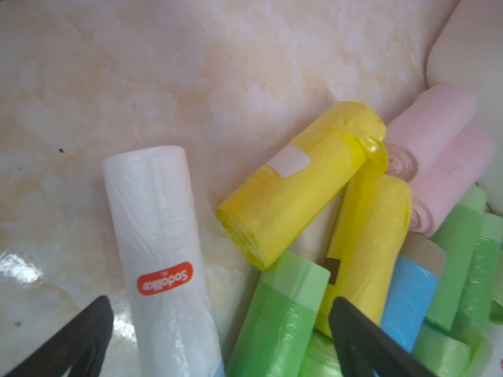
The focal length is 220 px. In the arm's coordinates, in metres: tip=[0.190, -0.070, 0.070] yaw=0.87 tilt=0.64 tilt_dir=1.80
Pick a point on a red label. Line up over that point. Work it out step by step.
Red label: at (165, 279)
Where the gripper would land: (201, 285)
Error right in the image ~ -0.019 m
Error up in the image ~ 0.007 m
Image right, in the arm's axes = (cos(yaw), sin(yaw)) = (cos(0.87), sin(0.87)) = (0.645, 0.764)
Image up, in the arm's axes = (-sin(yaw), cos(yaw)) = (-0.764, 0.645)
Move = error right * image right + error up * image up = -0.019 * (0.645, 0.764) + 0.007 * (-0.764, 0.645) = (-0.018, -0.010) m
Goal = tip + move = (0.190, -0.070) + (-0.018, -0.010) = (0.172, -0.080) m
Length of the move = sqrt((-0.018)**2 + (-0.010)**2) = 0.021 m
Already lined up (within 0.02 m)? 0.021 >= 0.02, so no
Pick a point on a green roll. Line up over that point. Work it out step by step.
Green roll: at (281, 315)
Where the gripper would land: (201, 285)
Error right in the image ~ 0.053 m
Error up in the image ~ -0.026 m
Image right, in the arm's axes = (cos(yaw), sin(yaw)) = (cos(0.87), sin(0.87)) = (0.645, 0.764)
Image up, in the arm's axes = (-sin(yaw), cos(yaw)) = (-0.764, 0.645)
Move = error right * image right + error up * image up = 0.053 * (0.645, 0.764) + (-0.026) * (-0.764, 0.645) = (0.054, 0.024) m
Goal = tip + move = (0.190, -0.070) + (0.054, 0.024) = (0.244, -0.046) m
Length of the move = sqrt(0.054**2 + 0.024**2) = 0.059 m
Already lined up (within 0.02 m)? 0.059 >= 0.02, so no
